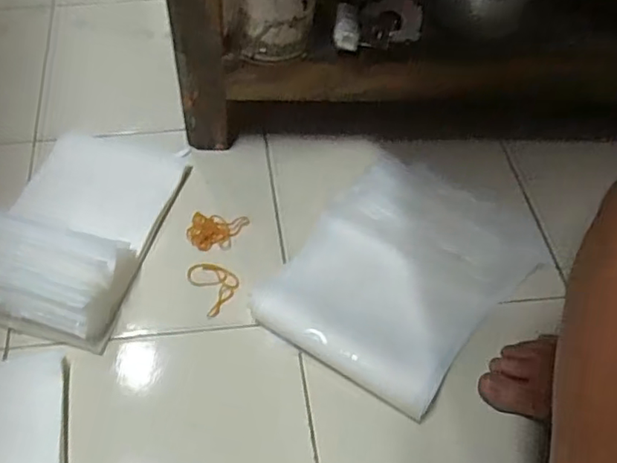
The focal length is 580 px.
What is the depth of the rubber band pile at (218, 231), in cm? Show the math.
Edges: (191, 218), (249, 224)
Real span ≈ 6.7 cm
Span in the image = √((249 − 191)² + (224 − 218)²) = 58 px
Depth = focal length × real span / span in the image = 580 × 6.7 / 58 = 67.0 cm
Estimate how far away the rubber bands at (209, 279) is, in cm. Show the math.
Edges: (192, 265), (218, 315)
Real span ≈ 6.1 cm
Span in the image = √((218 − 192)² + (315 − 265)²) = 56 px
Depth = focal length × real span / span in the image = 580 × 6.1 / 56 = 63.2 cm
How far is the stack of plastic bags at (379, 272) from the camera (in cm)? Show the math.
Edges: (464, 188), (328, 367)
Real span ≈ 23.6 cm
Span in the image = √((464 − 328)² + (367 − 188)²) = 225 px
Depth = focal length × real span / span in the image = 580 × 23.6 / 225 = 60.8 cm
